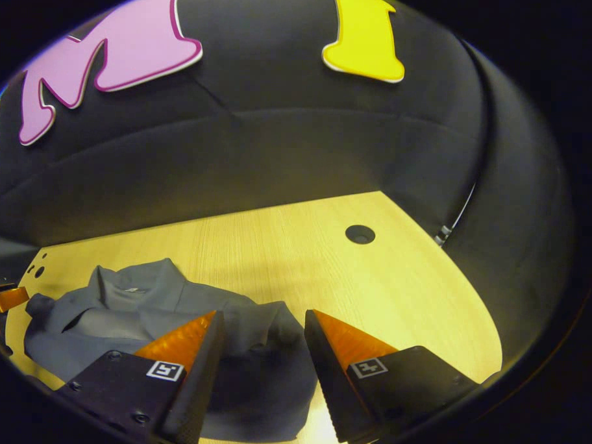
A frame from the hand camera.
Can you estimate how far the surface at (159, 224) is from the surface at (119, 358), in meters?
Just about 0.394 m.
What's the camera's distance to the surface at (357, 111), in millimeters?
Depth: 305 mm.
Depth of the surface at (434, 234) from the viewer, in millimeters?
The camera is 570 mm from the surface at (434, 234).
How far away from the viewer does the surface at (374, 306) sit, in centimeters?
Close to 25.0 cm.
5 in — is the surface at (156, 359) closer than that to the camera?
yes
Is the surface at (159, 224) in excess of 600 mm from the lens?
no
